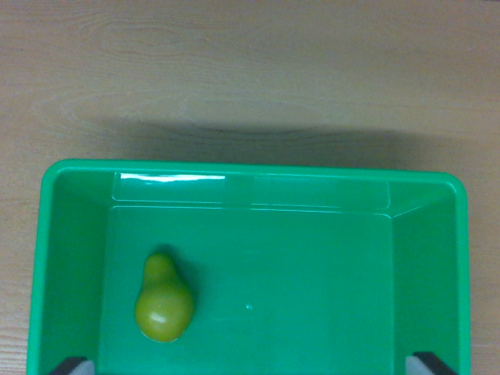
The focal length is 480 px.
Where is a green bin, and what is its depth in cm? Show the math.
Pixel: (250, 168)
Endpoints: (34, 267), (468, 267)
Span in the image = 468 − 34 = 434 px
Actual span ≈ 39.9 cm
Distance = focal length × actual span ÷ span in the image = 480 × 39.9 ÷ 434 = 44.1 cm
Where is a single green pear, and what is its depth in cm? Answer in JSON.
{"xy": [164, 301], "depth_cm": 50.0}
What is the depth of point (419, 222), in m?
0.523
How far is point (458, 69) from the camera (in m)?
0.609
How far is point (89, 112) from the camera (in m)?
0.582
